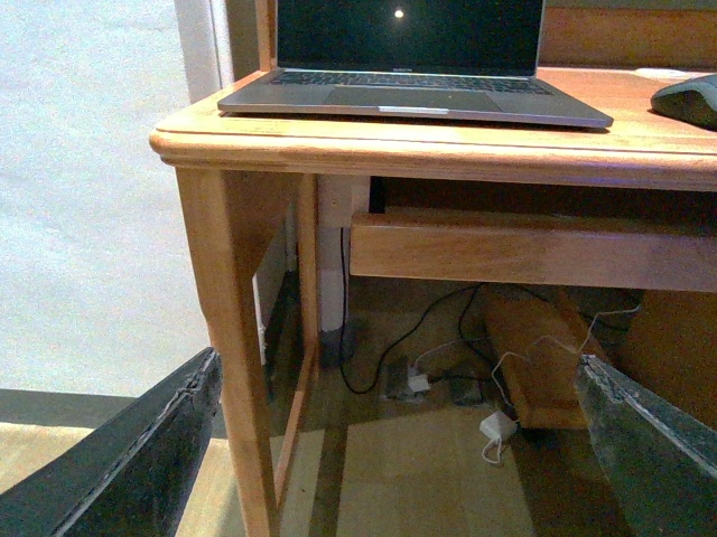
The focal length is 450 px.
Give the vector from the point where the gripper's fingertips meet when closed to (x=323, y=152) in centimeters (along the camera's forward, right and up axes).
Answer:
(19.6, -3.2, 10.3)

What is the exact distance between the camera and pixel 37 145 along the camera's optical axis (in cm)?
61.4

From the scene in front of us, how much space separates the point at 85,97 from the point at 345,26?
0.355 metres

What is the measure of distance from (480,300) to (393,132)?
1.173 m

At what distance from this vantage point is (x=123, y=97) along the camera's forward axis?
578mm

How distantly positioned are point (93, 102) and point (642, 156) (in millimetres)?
627

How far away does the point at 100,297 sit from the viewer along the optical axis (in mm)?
742

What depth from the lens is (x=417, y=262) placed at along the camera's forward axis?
33.4cm

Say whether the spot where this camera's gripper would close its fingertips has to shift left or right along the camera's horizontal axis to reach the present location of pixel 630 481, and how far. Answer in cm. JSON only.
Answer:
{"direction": "right", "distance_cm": 4.2}

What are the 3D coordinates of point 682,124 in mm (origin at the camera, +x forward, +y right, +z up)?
(368, 270, 125)

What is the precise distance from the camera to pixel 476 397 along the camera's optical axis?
42.26 inches

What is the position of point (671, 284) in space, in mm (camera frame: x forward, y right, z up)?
(340, 241, -8)

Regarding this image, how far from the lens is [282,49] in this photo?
1.671 ft

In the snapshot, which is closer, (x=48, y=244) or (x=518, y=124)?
(x=518, y=124)

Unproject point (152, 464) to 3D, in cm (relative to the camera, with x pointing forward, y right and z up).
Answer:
(7.4, -3.4, -3.2)

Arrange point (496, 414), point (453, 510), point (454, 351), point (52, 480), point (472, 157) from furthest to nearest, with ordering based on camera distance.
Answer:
point (454, 351) > point (496, 414) > point (453, 510) > point (472, 157) > point (52, 480)

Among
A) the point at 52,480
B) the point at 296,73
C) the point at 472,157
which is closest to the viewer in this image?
the point at 52,480

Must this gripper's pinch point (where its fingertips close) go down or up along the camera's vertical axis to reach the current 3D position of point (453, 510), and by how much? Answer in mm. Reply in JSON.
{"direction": "down", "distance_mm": 426}

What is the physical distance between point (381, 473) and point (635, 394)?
0.901 m

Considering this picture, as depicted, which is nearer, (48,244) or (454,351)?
(48,244)

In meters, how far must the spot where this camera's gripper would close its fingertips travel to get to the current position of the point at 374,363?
1.080

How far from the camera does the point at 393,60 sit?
506 mm

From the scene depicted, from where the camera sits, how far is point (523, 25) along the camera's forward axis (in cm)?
48.6

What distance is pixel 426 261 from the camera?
0.333m

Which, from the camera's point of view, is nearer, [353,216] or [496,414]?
[353,216]

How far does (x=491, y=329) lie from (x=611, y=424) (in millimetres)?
1135

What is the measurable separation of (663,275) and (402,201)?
20.6cm
